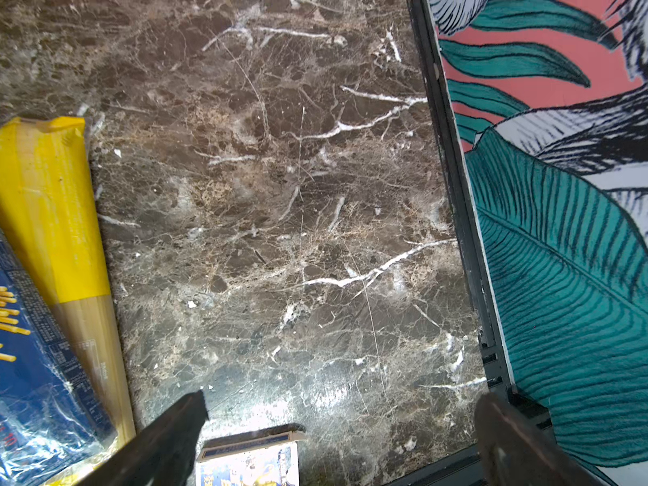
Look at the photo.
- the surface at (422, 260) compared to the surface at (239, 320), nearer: the surface at (239, 320)
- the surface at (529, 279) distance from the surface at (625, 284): 9.9 centimetres
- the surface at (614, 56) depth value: 22.7 centimetres
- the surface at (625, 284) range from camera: 24.1 centimetres
